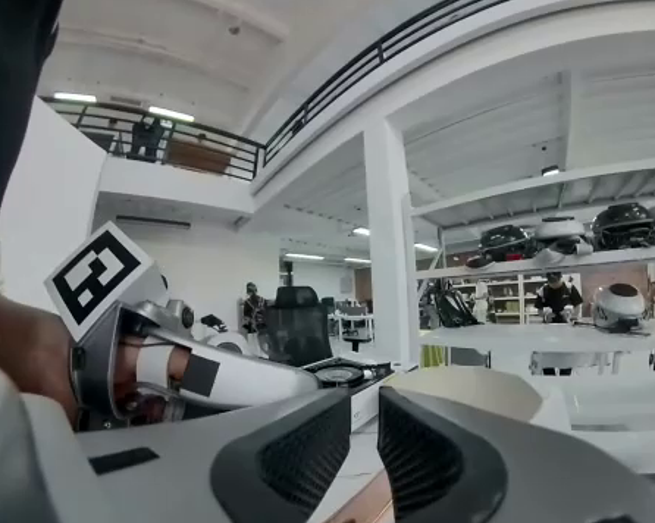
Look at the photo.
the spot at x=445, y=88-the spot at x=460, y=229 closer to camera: The spot at x=445, y=88.
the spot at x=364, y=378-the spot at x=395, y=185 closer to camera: The spot at x=364, y=378.
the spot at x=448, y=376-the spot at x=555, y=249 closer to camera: The spot at x=448, y=376.
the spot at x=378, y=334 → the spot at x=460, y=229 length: 1.103m.
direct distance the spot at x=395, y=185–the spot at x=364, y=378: 1.292m.
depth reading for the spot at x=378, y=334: 1.385m.
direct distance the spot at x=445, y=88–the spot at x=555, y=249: 1.174m.
